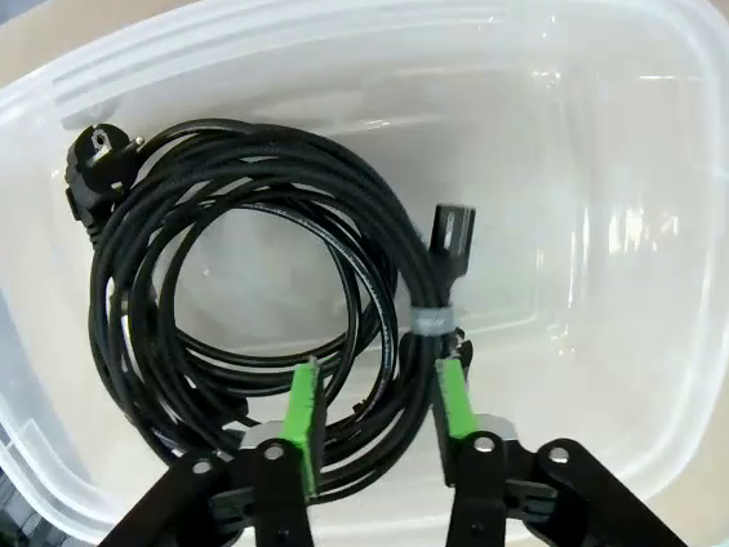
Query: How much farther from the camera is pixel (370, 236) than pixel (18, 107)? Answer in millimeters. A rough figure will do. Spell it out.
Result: Seventy-two millimetres
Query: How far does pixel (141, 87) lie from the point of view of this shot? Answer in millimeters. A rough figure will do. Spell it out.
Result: One hundred seventy-eight millimetres
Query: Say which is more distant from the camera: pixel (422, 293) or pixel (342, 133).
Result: Pixel (342, 133)
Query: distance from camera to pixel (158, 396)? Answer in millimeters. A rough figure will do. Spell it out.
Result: Two hundred three millimetres
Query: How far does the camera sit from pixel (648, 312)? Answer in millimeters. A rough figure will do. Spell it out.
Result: One hundred seventy-nine millimetres
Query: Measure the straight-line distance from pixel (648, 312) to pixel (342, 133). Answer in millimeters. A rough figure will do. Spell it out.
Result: One hundred sixty-four millimetres
